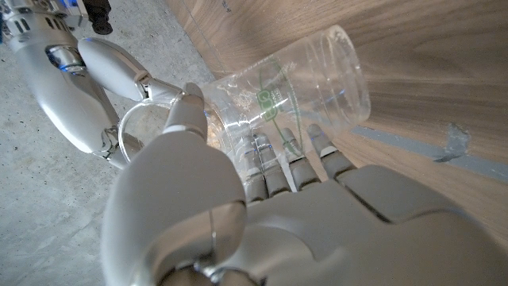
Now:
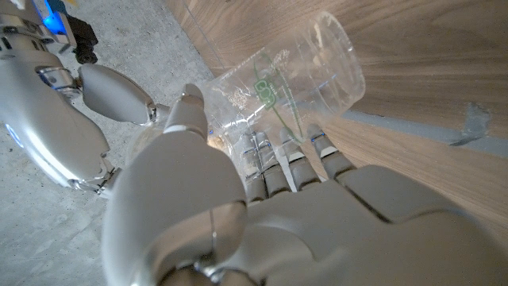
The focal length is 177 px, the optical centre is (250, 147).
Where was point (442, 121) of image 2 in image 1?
[427, 138]
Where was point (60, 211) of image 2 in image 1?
[62, 209]
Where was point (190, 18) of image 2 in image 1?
[192, 23]
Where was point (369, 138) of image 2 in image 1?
[362, 149]
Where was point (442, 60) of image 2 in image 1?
[424, 83]
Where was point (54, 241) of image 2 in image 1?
[56, 237]
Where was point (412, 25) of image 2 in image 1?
[397, 50]
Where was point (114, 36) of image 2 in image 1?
[118, 38]
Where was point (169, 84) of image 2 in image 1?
hidden
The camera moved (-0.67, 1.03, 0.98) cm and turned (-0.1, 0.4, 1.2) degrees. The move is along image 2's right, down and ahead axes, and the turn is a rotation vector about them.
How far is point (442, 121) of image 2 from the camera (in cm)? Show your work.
Match in image 1: (427, 138)
Lens distortion: small
With the camera's turn undone = (427, 138) rotated by (0.1, -0.4, -1.2) degrees = (424, 134)
Parallax in x = 424 − 442 = -18 px
Pixels from centre = 424 − 250 = 174 px
Depth = (focal length × move right − pixels from centre × move ahead) / parallax = (177 × (-0.67) − 174 × 0.98) / (-18) = (-118.59 − 170.52) / (-18) = -289.11 / (-18) = 16.1 cm
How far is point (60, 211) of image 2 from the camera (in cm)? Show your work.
Match in image 1: (62, 209)
Lens distortion: small, but non-square pixels can throw off triangulation
Depth ≈ 73.4 cm
